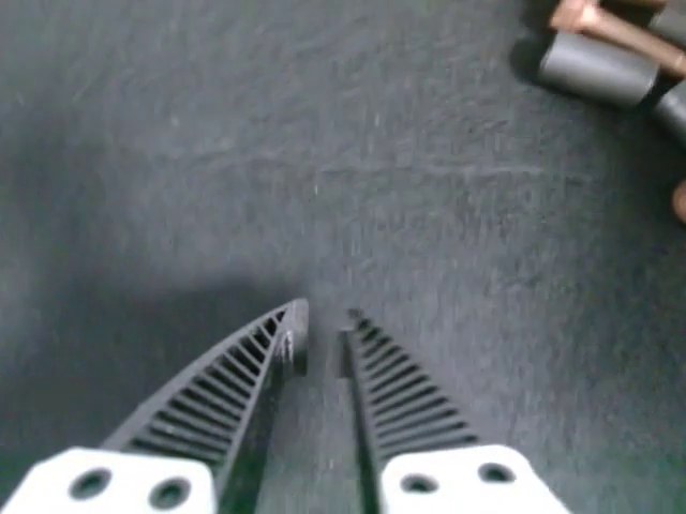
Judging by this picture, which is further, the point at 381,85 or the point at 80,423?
the point at 381,85

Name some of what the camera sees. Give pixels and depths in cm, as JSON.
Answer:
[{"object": "sleeve", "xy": [595, 65], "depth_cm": 16.0}, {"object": "bolt", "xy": [584, 16], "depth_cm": 16.8}]

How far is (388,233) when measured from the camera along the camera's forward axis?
0.157m

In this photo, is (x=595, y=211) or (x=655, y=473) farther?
(x=595, y=211)

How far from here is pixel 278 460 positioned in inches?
5.40

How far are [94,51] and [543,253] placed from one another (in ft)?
0.583

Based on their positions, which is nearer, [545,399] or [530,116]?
[545,399]

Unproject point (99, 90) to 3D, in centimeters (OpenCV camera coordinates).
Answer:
(-8.9, -6.1, 17.8)

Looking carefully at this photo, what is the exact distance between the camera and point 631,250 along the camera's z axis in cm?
15.3

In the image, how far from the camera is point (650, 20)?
175mm

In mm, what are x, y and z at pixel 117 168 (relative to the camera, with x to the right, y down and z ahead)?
(-78, -30, 168)

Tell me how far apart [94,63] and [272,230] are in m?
0.097

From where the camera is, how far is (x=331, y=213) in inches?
6.30

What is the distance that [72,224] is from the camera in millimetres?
162

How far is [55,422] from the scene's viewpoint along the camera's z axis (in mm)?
142

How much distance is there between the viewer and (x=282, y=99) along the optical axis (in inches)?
6.88

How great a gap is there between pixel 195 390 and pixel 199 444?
13 mm

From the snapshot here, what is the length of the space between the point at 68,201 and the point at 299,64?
0.094 m
